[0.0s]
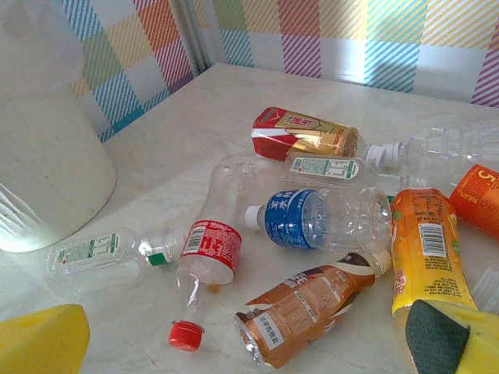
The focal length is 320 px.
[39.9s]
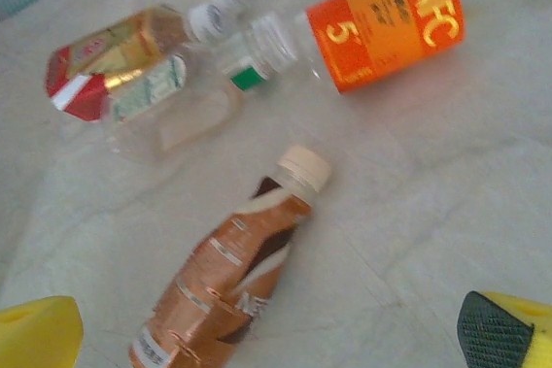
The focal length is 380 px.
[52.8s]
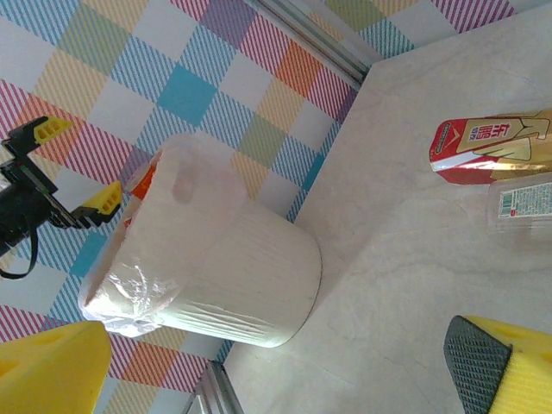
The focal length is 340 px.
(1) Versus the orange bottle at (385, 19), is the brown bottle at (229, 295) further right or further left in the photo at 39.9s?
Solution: left
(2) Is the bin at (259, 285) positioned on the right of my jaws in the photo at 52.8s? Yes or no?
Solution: no
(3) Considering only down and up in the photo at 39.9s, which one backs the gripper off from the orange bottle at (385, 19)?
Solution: down
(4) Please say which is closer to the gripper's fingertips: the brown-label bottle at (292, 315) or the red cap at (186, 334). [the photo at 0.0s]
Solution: the brown-label bottle
